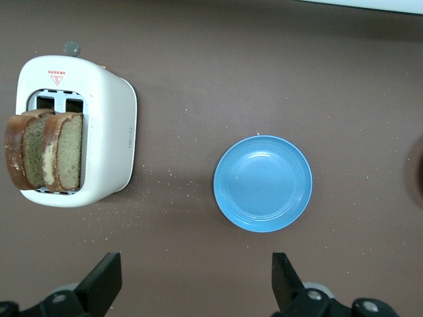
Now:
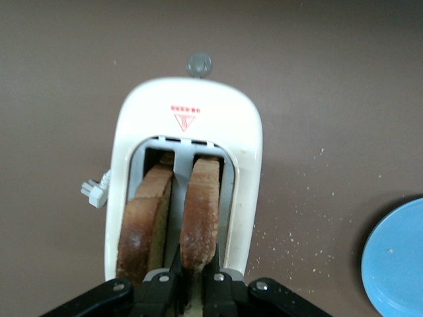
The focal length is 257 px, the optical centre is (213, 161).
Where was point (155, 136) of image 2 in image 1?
[41, 89]
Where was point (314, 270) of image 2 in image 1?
[188, 195]
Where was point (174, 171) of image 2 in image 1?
[55, 110]
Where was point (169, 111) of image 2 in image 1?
[47, 73]
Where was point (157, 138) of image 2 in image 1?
[43, 90]
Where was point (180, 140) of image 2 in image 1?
[56, 91]
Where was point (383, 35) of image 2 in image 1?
[219, 31]
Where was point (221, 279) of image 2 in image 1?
on the gripper
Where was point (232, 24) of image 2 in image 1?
[119, 24]
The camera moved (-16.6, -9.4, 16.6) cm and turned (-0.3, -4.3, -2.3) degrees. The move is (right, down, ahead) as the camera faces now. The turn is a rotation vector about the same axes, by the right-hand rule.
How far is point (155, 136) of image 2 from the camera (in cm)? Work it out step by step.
Match in image 1: (41, 89)
Lens distortion: small
Corrected for the turn = (41, 89) rotated by (0.3, 4.3, 2.3) degrees = (70, 85)
Parallax in x = 70 - 155 = -85 px
Pixels from centre = 70 - 213 = -143 px
Depth = (focal length × move right - pixels from centre × move ahead) / parallax = (257 × (-16.6) - (-143) × 16.6) / (-85) = (-4266.2 - (-2373.8)) / (-85) = -1892.4 / (-85) = 22.3 cm
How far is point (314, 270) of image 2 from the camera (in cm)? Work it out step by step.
Match in image 1: (188, 195)
Lens distortion: small
Corrected for the turn = (188, 195) rotated by (0.3, 4.3, 2.3) degrees = (206, 193)
Parallax in x = 206 - 314 = -108 px
Pixels from centre = 206 - 213 = -7 px
Depth = (focal length × move right - pixels from centre × move ahead) / parallax = (257 × (-16.6) - (-7) × 16.6) / (-108) = (-4266.2 - (-116.2)) / (-108) = -4150 / (-108) = 38.4 cm
